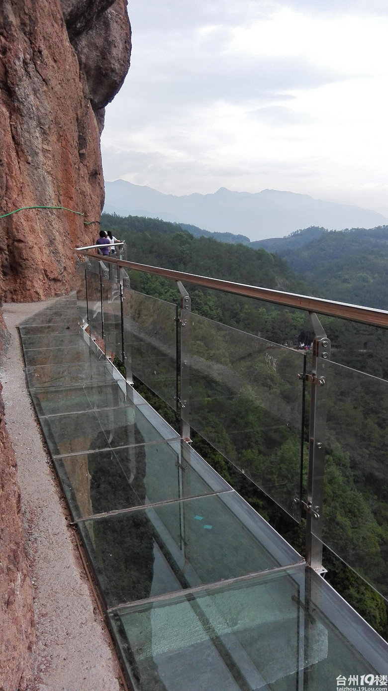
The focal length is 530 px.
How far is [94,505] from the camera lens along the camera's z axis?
2.47 meters

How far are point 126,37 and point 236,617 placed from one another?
23098 mm

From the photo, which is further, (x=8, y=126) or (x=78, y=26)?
(x=78, y=26)

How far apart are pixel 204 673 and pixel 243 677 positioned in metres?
0.11

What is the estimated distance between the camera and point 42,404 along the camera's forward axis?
389cm

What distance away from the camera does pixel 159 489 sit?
2660mm

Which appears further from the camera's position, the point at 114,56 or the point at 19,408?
the point at 114,56

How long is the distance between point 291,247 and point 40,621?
3194 inches

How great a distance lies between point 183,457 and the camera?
304 cm

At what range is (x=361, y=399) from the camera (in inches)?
62.5

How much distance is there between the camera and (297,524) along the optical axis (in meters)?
2.22

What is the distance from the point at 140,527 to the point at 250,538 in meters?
0.47

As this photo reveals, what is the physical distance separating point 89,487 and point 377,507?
5.07 feet

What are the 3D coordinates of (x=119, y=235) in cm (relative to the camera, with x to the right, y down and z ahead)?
(-575, -848, 4106)

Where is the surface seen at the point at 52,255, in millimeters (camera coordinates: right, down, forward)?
(-3287, -2080, 12414)

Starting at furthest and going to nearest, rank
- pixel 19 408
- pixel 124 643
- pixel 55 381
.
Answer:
pixel 55 381 → pixel 19 408 → pixel 124 643

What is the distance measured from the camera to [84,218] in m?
18.3

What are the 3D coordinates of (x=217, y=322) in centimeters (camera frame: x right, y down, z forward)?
(11, -11, 258)

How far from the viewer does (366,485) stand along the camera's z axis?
159cm

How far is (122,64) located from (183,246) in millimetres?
23500

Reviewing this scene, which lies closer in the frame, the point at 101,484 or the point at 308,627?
the point at 308,627

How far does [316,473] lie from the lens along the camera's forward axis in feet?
6.10

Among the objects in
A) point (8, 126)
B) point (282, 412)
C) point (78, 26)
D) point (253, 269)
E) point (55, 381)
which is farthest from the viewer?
point (253, 269)
